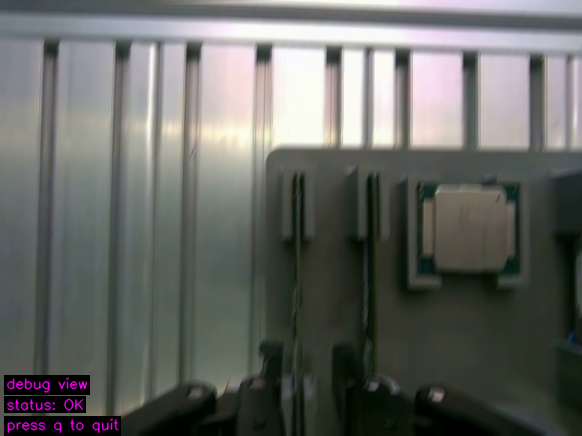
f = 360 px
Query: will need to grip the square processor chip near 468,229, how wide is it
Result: It's about 3.7 cm across.
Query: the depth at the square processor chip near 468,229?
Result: Roughly 18.2 cm from the viewpoint.
